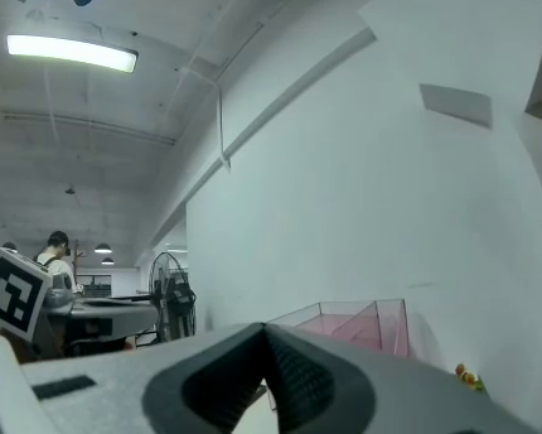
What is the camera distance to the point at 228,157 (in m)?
1.490

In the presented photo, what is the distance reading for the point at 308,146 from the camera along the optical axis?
90.8 cm

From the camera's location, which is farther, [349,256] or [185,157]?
[185,157]

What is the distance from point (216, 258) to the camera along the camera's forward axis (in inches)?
57.81

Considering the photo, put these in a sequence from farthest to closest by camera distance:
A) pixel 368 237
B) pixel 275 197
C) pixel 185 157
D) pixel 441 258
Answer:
pixel 185 157 > pixel 275 197 > pixel 368 237 > pixel 441 258

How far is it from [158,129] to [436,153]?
10.463ft

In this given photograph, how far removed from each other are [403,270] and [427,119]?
0.527 m

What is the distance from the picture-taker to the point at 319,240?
792 mm

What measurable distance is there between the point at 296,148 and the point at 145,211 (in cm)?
467.1

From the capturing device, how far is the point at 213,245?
4.999ft

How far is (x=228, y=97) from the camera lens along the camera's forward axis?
1550 millimetres

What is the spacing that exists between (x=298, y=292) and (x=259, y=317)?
0.348 metres

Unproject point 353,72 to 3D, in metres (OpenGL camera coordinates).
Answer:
(0.384, 0.692, -0.753)

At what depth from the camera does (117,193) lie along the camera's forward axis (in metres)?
3.602

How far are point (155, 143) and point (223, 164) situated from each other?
82.03 inches

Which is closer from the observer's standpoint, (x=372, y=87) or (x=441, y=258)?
(x=441, y=258)

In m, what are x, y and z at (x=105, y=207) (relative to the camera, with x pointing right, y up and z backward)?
(-3.985, 0.299, -3.772)

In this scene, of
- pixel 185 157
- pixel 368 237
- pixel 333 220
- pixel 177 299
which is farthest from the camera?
pixel 185 157

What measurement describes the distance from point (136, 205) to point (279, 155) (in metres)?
4.489

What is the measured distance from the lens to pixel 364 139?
0.691 metres

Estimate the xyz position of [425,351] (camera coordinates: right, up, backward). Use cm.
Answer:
(48.7, -41.2, -41.1)

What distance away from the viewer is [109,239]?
483.9 cm

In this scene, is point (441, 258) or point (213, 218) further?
point (213, 218)
